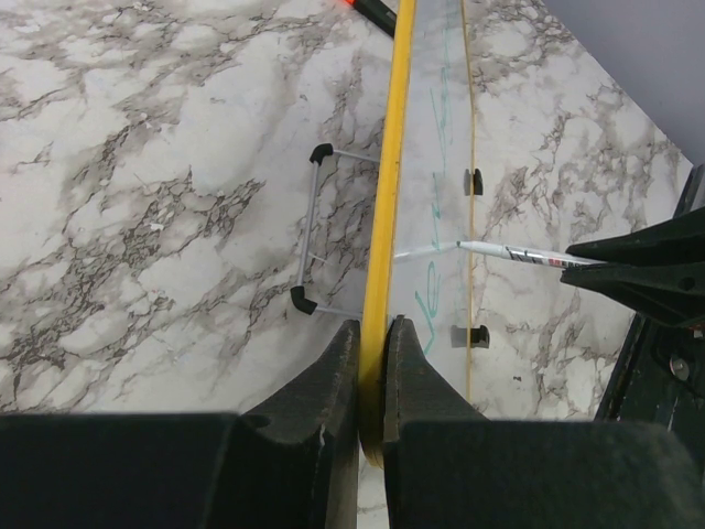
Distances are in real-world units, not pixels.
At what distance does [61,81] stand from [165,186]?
0.11 metres

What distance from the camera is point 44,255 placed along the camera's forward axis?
0.33 metres

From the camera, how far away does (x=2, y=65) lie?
36.2 centimetres

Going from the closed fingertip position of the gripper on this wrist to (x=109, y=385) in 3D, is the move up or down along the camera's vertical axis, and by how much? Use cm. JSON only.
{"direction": "down", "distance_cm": 5.5}

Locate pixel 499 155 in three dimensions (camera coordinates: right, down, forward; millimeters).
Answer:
(167, -123, 527)

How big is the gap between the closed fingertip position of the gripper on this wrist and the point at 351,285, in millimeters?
251

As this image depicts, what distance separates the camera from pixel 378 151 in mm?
462

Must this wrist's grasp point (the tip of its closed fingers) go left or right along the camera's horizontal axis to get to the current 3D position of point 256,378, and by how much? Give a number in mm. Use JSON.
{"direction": "left", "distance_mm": 75}

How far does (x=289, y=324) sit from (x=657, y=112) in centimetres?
69.1

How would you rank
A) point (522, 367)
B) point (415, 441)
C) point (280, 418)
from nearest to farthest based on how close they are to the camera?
point (415, 441) < point (280, 418) < point (522, 367)

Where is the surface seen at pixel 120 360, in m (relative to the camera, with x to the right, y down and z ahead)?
(-0.148, 0.062, 0.320)

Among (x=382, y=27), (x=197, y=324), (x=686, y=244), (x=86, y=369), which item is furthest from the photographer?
(x=382, y=27)

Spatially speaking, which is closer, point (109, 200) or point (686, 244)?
point (686, 244)

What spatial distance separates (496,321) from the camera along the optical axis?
0.44 m

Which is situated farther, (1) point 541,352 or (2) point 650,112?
(2) point 650,112

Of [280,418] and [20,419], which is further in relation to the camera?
[280,418]

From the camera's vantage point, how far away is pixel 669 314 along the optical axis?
0.928 ft

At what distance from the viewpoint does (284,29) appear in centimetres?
47.3

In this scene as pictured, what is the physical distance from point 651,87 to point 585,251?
564mm

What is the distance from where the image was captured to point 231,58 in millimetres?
436

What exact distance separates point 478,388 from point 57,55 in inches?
16.73

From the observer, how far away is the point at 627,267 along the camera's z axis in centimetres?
27.3

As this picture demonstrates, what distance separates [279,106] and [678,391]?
0.52 meters

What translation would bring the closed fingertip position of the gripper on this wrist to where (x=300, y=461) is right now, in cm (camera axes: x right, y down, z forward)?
(-1.3, -0.1, -10.1)

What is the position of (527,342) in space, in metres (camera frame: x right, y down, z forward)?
(0.169, 0.075, 0.446)

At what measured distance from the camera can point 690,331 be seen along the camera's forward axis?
0.52 m

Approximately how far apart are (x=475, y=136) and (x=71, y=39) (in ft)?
1.24
